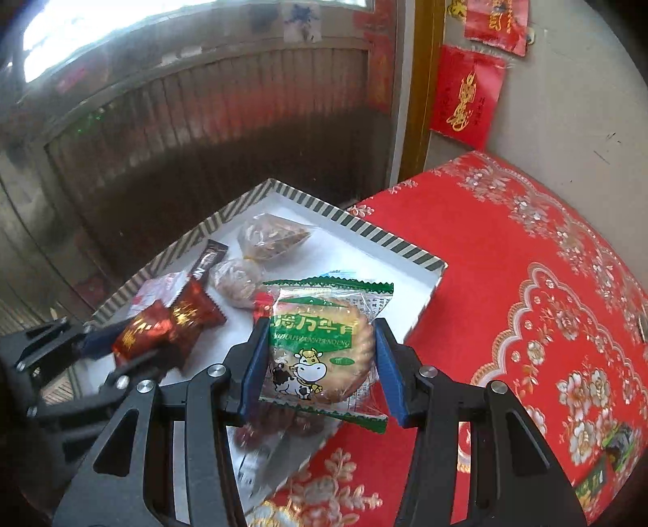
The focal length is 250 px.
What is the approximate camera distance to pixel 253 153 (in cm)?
39.4

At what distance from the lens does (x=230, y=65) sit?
0.26 m

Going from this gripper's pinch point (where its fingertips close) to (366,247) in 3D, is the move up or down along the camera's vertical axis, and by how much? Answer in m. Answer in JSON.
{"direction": "up", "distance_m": 0.054}

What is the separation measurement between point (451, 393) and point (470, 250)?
24.2cm

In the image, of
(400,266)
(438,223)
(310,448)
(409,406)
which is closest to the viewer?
(409,406)

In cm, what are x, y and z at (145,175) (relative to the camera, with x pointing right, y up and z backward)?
(-26.6, 13.5, -29.1)

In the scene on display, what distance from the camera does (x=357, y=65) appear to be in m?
0.38

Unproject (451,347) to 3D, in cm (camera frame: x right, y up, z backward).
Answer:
(11.2, -7.1, -18.5)

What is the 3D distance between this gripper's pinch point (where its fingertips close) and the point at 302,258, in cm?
12.7

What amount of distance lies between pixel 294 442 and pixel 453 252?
0.801 ft

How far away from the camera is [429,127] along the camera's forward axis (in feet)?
1.84

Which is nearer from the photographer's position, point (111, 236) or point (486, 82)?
point (111, 236)

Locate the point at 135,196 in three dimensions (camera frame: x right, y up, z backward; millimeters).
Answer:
(-286, 106, -296)

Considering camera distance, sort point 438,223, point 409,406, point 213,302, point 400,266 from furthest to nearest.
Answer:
point 438,223, point 400,266, point 213,302, point 409,406

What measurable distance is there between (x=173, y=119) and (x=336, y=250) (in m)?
0.30

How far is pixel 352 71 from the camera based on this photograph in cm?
38.9

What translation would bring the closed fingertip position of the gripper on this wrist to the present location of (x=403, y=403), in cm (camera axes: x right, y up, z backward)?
(2.5, -0.6, 6.3)

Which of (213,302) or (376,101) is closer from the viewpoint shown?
(213,302)

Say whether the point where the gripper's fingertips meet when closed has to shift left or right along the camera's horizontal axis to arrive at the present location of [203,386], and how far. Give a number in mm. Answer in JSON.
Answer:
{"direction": "left", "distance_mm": 39}

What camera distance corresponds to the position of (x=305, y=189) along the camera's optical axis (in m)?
0.52

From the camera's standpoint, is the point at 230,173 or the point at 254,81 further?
the point at 230,173

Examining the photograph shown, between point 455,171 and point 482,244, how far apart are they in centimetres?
18.6

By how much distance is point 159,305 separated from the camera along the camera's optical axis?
0.459 feet

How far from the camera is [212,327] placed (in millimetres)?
198

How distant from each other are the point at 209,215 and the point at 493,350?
457mm

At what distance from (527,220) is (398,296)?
295 millimetres

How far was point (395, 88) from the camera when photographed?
477 mm
